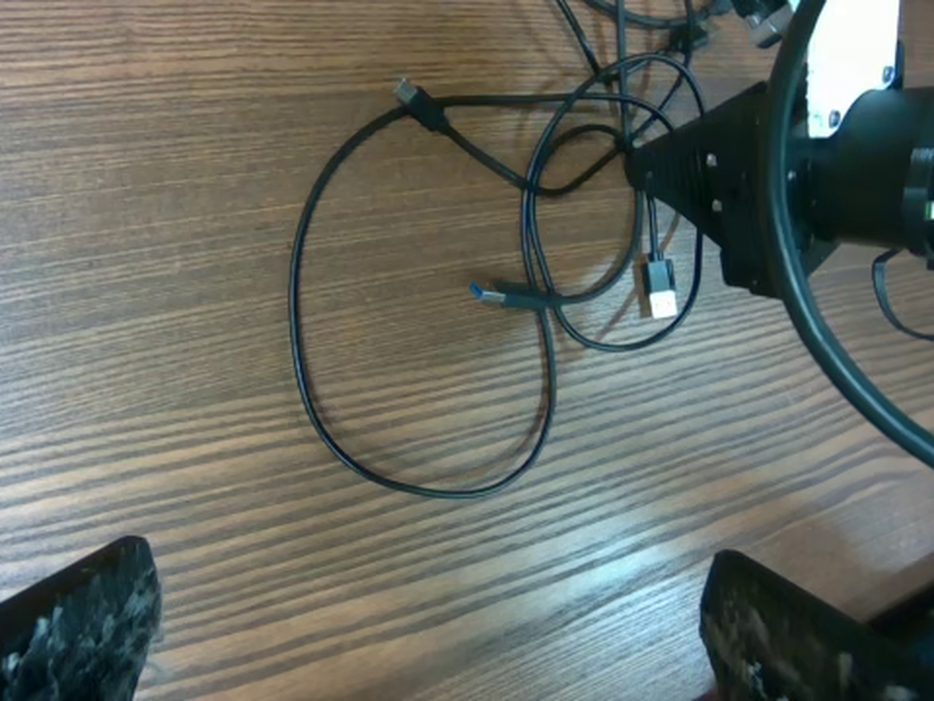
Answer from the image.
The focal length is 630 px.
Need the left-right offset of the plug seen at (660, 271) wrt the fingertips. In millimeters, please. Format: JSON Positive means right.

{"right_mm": 115}

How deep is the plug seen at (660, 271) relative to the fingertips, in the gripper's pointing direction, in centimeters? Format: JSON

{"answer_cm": 24.2}

